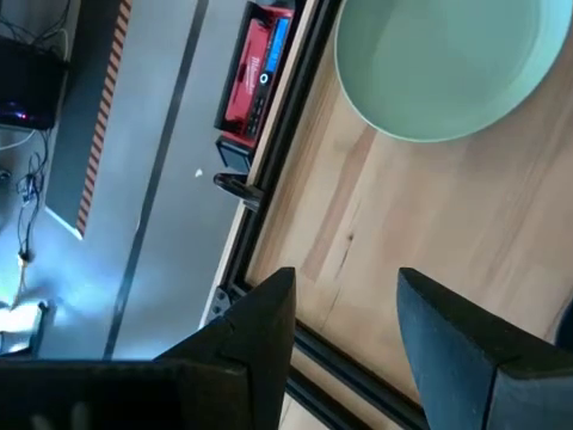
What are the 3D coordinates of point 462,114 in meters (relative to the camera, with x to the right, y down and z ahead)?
(0.157, -0.090, 0.334)

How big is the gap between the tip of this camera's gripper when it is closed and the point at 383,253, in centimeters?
29.1

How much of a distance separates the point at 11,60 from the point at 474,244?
2902 mm

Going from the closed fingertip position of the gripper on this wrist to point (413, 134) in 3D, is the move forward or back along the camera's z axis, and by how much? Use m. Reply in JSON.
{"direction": "forward", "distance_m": 0.233}

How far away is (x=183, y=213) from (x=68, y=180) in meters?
1.12

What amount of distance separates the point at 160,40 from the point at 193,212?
897mm

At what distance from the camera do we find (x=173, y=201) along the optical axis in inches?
76.64

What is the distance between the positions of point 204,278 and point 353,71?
1.57 metres

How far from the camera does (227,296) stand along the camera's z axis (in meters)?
0.49

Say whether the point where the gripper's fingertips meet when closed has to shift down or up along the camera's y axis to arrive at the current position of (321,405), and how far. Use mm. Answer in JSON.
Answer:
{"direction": "down", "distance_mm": 183}

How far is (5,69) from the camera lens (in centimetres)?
241.3

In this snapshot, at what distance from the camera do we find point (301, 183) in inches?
17.59

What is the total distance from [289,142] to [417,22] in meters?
0.18

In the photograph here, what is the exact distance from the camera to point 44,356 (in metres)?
2.81

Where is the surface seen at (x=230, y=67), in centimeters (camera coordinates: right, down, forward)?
(-15.0, -40.5, 107.7)

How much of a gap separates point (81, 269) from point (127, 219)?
0.58 m

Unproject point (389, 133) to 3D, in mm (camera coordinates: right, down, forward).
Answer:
(95, -75, 348)

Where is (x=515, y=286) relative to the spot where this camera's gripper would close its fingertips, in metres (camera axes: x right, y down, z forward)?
(0.178, 0.041, 0.207)

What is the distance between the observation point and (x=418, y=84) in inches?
14.27

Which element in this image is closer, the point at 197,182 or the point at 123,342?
the point at 197,182

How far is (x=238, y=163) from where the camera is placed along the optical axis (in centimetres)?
113.5

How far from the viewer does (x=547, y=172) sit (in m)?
0.30

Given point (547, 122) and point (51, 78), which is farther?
point (51, 78)

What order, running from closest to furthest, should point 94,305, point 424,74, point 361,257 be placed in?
point 424,74, point 361,257, point 94,305

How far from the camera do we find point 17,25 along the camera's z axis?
2.64 meters

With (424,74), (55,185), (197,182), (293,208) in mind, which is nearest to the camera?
(424,74)

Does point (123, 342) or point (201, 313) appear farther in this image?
point (123, 342)
